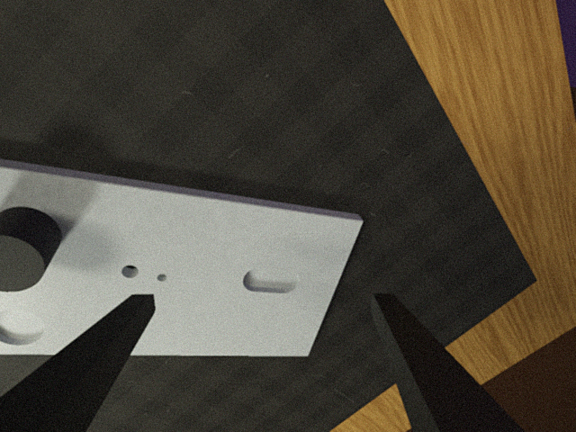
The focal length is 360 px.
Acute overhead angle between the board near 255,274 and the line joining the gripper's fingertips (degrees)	17°
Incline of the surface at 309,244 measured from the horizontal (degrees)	0°
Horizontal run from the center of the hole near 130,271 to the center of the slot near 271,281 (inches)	3 in
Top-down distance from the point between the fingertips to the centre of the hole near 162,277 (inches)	2 in
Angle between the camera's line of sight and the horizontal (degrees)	58°
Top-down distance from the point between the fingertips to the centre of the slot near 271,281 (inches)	2 in
